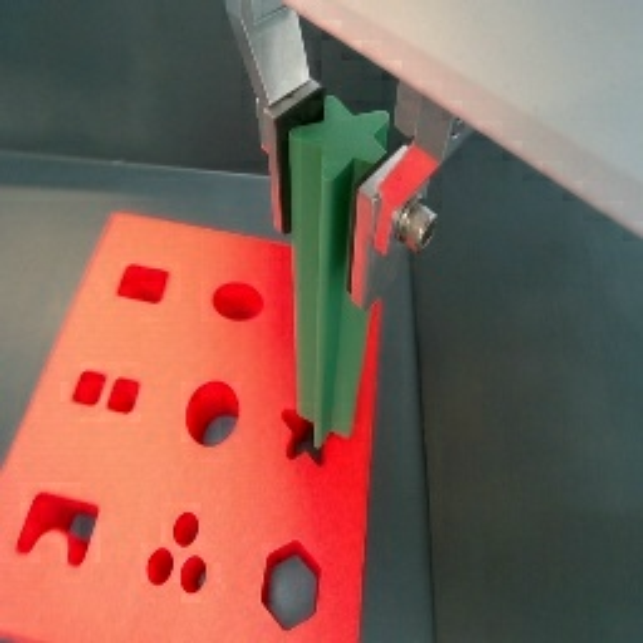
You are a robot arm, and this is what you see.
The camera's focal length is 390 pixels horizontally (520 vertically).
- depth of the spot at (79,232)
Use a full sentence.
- Seen from the camera, the spot at (79,232) lies at a depth of 38.1 cm.
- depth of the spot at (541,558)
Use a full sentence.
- Seen from the camera, the spot at (541,558) lies at a depth of 22.6 cm.
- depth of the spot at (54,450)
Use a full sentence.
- Seen from the camera, the spot at (54,450) lies at a depth of 24.9 cm.
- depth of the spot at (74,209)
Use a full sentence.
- Seen from the camera, the spot at (74,209) lies at a depth of 39.2 cm.
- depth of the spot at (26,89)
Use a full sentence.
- Seen from the camera, the spot at (26,89) lies at a depth of 38.1 cm.
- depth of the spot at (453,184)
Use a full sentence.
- Seen from the camera, the spot at (453,184) lies at a depth of 37.0 cm.
